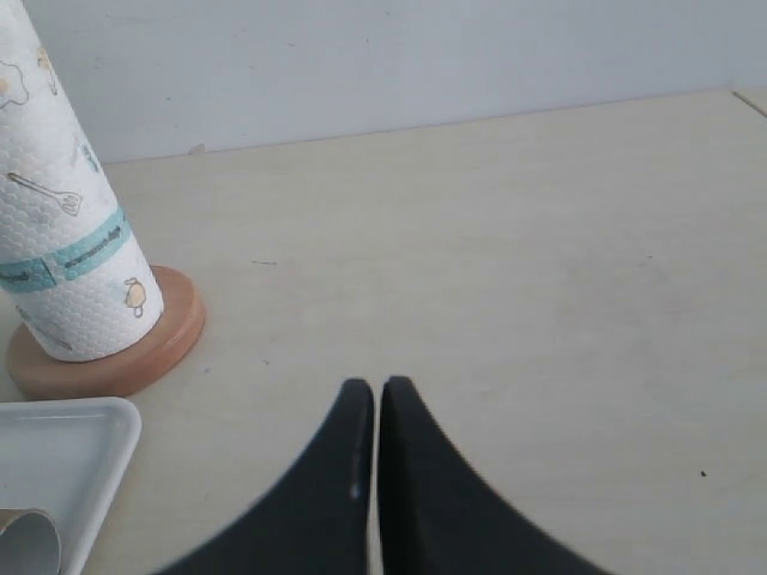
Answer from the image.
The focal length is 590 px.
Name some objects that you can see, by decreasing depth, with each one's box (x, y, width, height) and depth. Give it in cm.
- brown paper towel holder: [6, 266, 199, 134], 37.9 cm
- white paper towel roll: [0, 0, 163, 362], 33.6 cm

